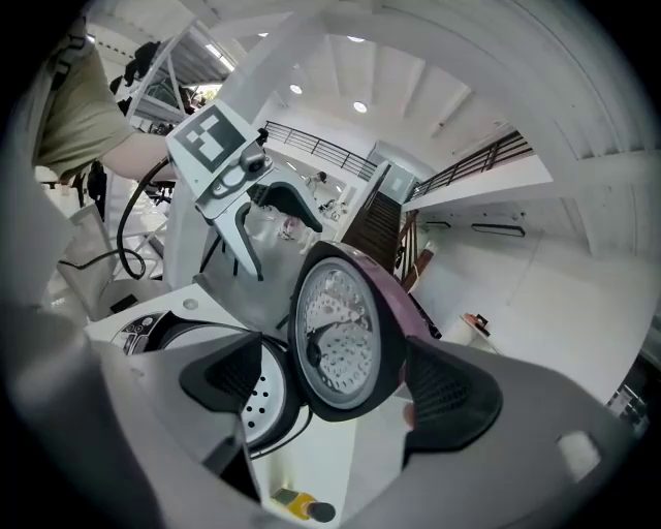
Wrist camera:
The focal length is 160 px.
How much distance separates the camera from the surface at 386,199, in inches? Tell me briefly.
Relative to the camera, the surface at 386,199 sits at a depth of 214.8 in.
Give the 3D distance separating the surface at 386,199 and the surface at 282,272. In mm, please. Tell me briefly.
Between the surface at 386,199 and the surface at 282,272, the distance is 4945 mm.
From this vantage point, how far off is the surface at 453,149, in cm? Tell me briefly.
The camera sees the surface at 453,149 at a depth of 345.1 cm.
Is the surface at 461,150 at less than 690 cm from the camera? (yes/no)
Yes.
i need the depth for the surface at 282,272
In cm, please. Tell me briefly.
The estimated depth of the surface at 282,272 from the camera is 208.3 cm.
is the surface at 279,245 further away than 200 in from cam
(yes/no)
No.
